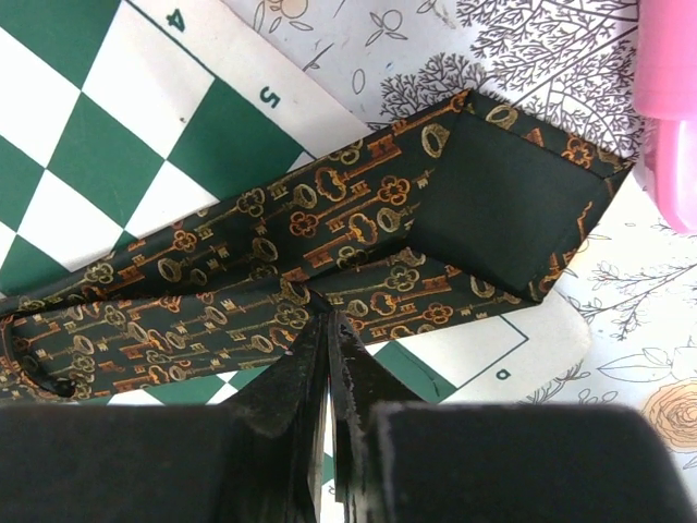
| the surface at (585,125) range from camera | 5.8 in |
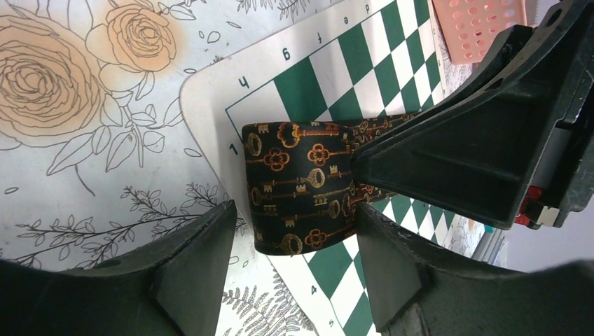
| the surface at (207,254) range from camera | 4.0 in |
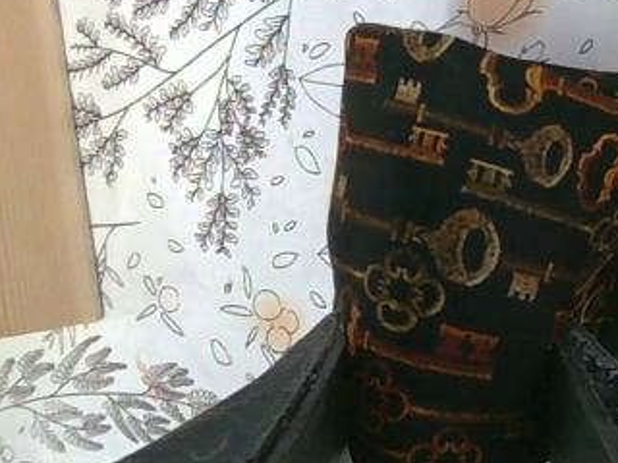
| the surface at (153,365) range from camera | 10.3 in |
